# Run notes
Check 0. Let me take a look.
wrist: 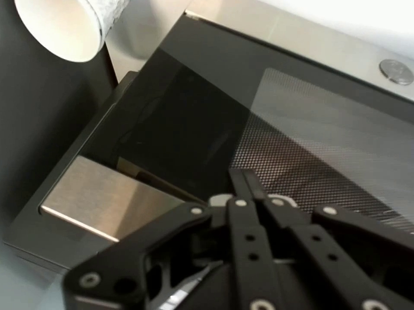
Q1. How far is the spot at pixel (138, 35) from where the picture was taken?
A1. about 421 mm

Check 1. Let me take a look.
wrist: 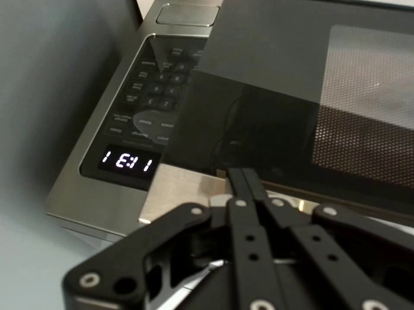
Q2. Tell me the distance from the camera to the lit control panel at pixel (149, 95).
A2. about 297 mm

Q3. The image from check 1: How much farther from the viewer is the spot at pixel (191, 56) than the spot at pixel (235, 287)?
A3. about 240 mm

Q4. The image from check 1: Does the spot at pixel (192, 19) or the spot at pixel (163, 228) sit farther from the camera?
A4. the spot at pixel (192, 19)

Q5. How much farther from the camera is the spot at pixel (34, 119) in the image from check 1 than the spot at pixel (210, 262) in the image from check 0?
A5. 176 mm

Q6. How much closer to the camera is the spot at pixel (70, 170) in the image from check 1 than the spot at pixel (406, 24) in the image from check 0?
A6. 49 mm

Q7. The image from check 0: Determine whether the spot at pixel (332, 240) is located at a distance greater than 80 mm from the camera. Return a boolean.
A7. true

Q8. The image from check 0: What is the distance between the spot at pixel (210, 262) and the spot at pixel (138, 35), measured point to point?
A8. about 372 mm

